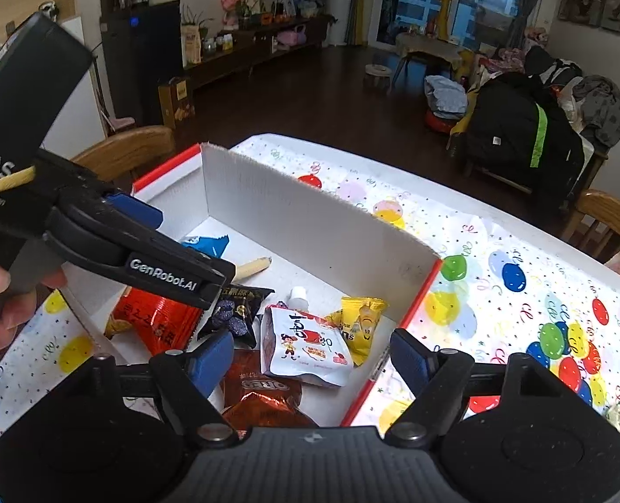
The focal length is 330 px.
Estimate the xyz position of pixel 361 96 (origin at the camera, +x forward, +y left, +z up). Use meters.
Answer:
(2.579, -0.435, 1.322)

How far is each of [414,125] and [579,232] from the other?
1.861m

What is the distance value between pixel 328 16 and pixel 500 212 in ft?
13.860

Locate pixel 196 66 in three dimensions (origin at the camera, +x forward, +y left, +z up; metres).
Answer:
(2.094, 0.850, 1.387)

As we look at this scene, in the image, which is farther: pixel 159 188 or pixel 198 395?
pixel 159 188

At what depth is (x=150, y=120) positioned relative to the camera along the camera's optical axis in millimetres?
1942

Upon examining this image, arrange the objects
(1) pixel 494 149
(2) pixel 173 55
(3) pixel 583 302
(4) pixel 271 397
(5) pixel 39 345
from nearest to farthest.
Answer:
(4) pixel 271 397 → (5) pixel 39 345 → (3) pixel 583 302 → (1) pixel 494 149 → (2) pixel 173 55

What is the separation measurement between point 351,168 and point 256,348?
335 mm

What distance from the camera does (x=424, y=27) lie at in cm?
333.4

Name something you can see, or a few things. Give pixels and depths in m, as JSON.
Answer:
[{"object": "desk", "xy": [513, 296], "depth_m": 0.361}, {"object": "brown foil pack", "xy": [263, 397], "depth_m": 0.219}, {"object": "yellow bag", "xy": [360, 319], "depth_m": 0.290}, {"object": "white pouch", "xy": [304, 343], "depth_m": 0.257}]

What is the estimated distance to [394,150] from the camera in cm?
198.9

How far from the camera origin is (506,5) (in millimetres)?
2799

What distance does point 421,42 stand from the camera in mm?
2868

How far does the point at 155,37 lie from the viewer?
1.602m

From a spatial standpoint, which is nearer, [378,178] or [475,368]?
[475,368]

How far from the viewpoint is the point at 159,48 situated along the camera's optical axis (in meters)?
1.680

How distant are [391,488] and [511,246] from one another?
480 mm

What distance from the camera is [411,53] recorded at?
2.677 metres
